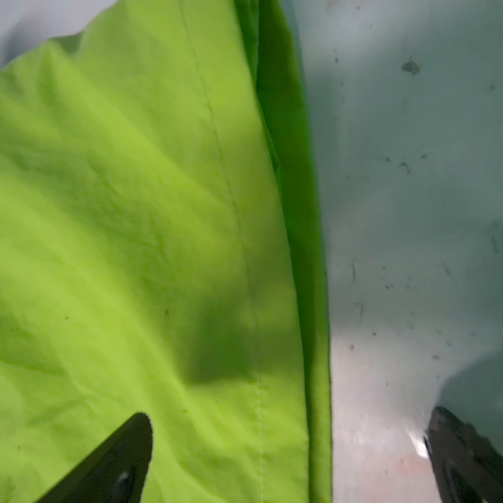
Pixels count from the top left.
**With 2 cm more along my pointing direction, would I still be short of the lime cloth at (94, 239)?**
yes

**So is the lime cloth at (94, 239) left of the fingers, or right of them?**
left

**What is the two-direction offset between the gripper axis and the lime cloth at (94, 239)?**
7.4 cm left, 4.4 cm up

